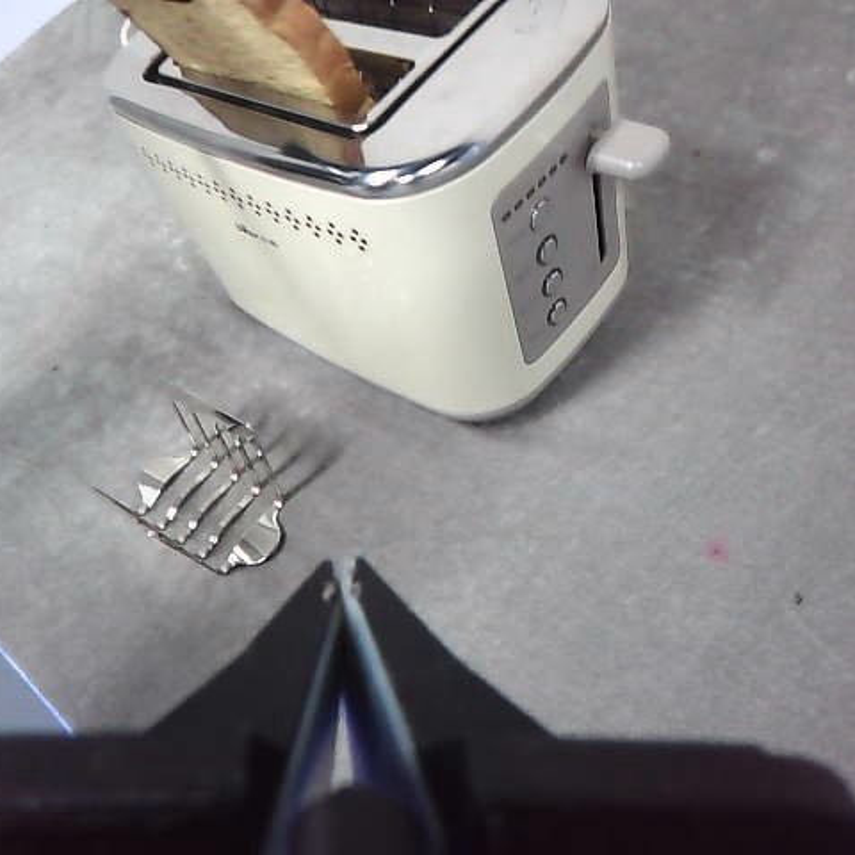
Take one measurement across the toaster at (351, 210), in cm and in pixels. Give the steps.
Real size ~ 24.1 cm
Endpoints: (175, 210), (624, 210)
Size in the image = 624 - 175 = 449 px
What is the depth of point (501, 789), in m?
0.05
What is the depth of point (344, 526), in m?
0.43
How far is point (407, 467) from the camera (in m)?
0.44
